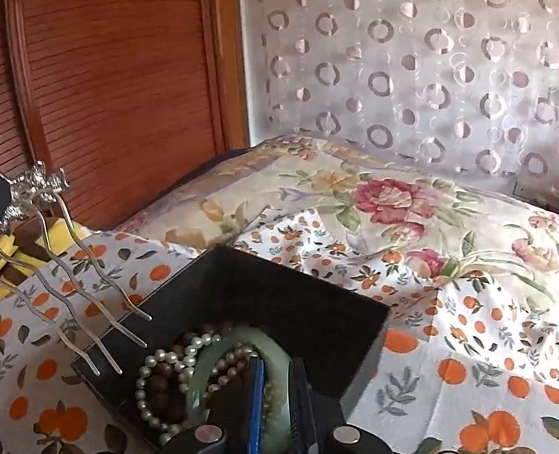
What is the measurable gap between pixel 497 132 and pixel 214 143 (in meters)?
1.469

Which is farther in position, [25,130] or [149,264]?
[25,130]

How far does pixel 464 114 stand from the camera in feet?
5.188

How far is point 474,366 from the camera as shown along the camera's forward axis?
7.32 inches

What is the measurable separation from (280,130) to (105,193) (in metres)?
1.532

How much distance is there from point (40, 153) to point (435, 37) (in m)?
1.822

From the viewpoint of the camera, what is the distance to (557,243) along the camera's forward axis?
78.1cm

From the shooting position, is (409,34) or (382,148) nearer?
(409,34)

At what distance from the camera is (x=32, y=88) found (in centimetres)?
60.8

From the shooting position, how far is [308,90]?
2.001m

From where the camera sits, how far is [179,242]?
0.749 metres

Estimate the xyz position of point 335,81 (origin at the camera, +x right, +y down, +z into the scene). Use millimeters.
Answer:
(333, -894, 1885)

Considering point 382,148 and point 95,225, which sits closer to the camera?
point 95,225

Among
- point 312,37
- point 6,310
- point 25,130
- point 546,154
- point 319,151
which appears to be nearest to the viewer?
point 6,310

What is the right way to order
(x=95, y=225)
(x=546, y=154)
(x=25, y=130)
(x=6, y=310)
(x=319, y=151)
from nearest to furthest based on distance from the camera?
1. (x=6, y=310)
2. (x=25, y=130)
3. (x=95, y=225)
4. (x=319, y=151)
5. (x=546, y=154)

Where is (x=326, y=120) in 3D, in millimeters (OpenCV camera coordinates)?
(294, -678, 2045)

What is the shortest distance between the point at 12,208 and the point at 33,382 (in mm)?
175

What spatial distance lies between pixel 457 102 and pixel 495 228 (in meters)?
1.059

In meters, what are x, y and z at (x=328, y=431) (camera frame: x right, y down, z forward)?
(0.013, 0.053, 0.075)

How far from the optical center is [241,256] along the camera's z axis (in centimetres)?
21.6

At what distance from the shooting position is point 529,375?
37.6 cm

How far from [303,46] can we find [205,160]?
3.726ft

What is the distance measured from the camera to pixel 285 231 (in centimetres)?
79.0
